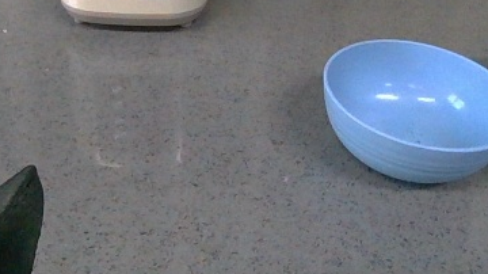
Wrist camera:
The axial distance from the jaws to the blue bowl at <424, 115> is 27 centimeters.
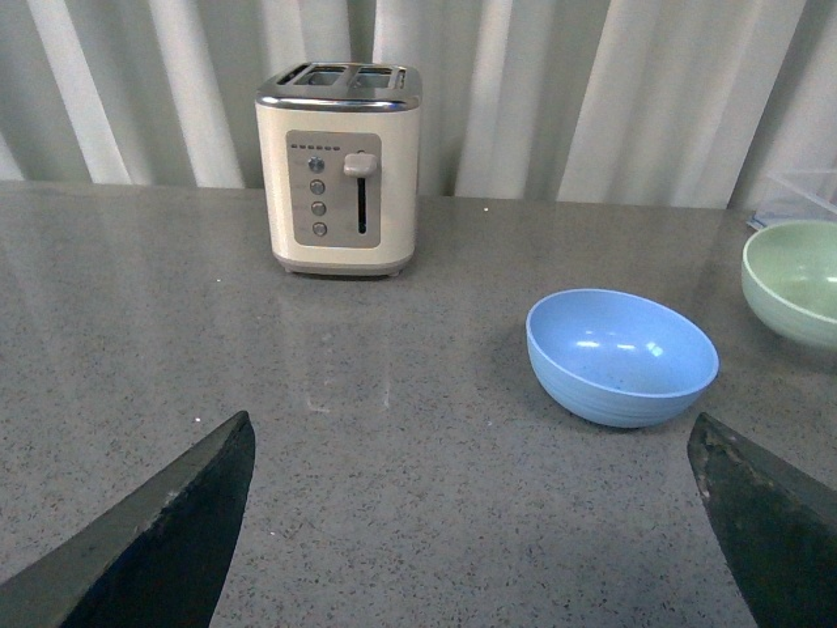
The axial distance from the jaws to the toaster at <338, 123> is 39 centimeters.
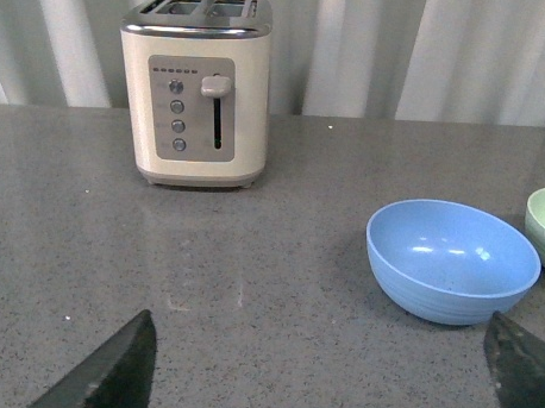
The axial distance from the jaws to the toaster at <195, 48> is 39 centimeters.
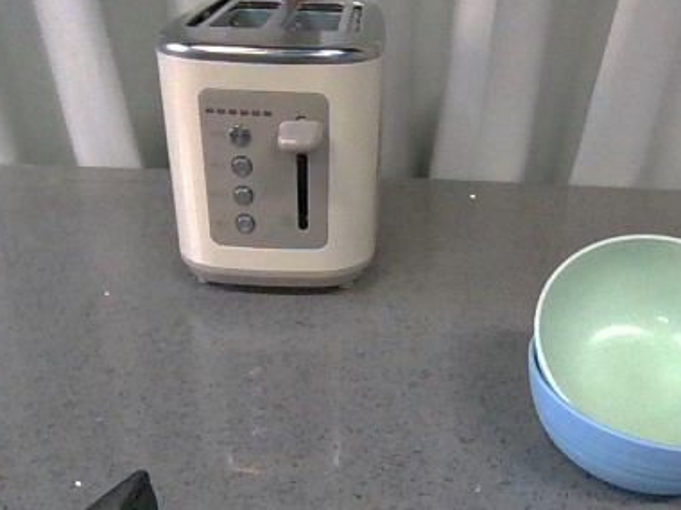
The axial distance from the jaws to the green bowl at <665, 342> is 30 centimeters.
